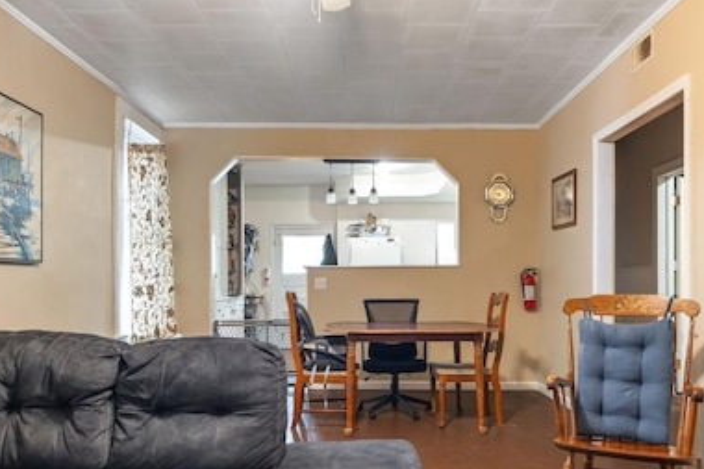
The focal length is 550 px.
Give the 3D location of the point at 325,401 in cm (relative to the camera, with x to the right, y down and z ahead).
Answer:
(-22, 142, 450)

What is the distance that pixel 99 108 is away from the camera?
13.9 feet

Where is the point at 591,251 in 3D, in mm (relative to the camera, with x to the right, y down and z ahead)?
(1835, 138, 4123)

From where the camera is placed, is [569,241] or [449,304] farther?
[449,304]

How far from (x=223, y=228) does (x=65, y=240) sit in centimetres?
296

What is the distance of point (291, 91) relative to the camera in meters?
4.58

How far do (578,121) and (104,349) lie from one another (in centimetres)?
395

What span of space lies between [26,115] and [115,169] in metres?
1.16

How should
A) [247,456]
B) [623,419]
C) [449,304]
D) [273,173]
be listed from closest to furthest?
[247,456] → [623,419] → [449,304] → [273,173]

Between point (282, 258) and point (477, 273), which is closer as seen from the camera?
point (477, 273)

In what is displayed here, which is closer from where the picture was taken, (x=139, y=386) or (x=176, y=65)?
(x=139, y=386)

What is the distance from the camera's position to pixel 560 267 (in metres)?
4.80

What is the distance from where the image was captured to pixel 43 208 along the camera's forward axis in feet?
11.1

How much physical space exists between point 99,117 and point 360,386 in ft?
10.8

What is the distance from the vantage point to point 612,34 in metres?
3.53

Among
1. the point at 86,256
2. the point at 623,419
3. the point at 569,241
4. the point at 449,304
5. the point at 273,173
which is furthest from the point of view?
the point at 273,173

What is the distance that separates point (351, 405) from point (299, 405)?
0.45m

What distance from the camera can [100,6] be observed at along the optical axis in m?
3.25

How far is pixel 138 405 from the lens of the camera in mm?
1884

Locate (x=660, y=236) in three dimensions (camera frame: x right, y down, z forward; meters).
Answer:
(2.78, 0.03, 4.85)

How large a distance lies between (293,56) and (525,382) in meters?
3.67

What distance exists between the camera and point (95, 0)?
3196 millimetres

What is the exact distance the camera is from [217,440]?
1795mm
